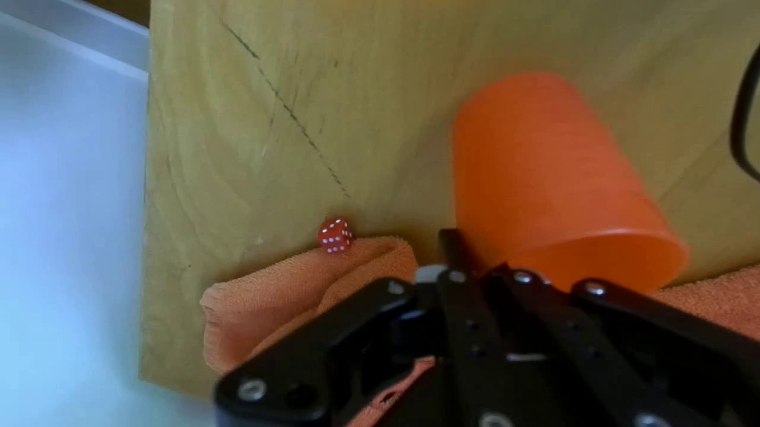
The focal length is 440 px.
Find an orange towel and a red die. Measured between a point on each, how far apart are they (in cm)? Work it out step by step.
Orange towel: at (297, 309), depth ≈ 29.1 cm
Red die: at (335, 235), depth ≈ 25.1 cm
Difference in the image plane ≈ 6.0 cm
Depth difference = 29.1 - 25.1 = 4.0 cm
Straight-line distance = √(difference in the image plane² + depth difference²) = √(6.0² + 4.0²) = 7.2 cm
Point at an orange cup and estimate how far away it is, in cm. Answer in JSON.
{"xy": [546, 172], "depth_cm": 14.9}
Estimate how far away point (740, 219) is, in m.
0.22
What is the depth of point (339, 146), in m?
0.23
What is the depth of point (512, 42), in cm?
19.1
